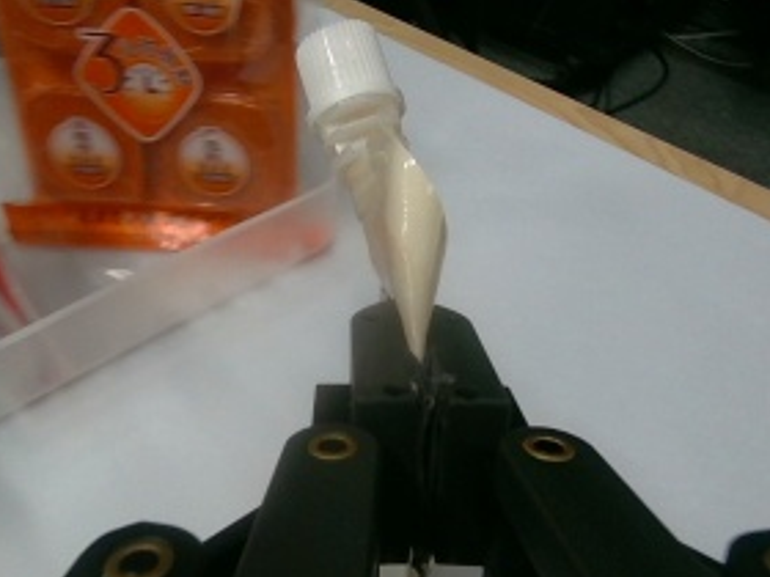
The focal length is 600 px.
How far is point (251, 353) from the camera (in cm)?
29.1
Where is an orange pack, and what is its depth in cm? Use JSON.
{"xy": [155, 83], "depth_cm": 28.8}
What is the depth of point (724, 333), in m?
0.28
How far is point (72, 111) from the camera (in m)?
0.30
